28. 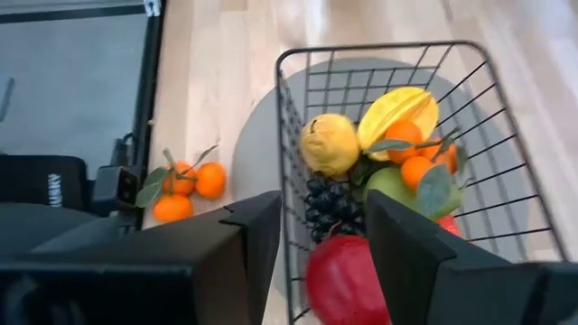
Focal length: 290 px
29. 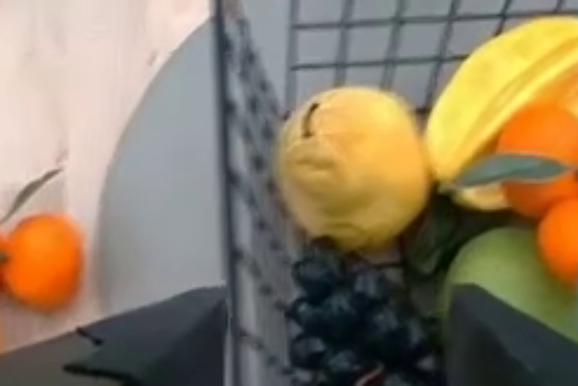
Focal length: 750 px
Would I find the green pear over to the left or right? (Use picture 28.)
right
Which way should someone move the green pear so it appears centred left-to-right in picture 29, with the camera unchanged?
left
